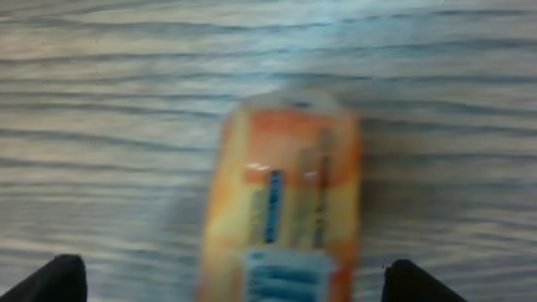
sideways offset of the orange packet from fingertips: 7 mm right.
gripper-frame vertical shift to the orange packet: 18 mm up.
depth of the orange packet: 82 mm.
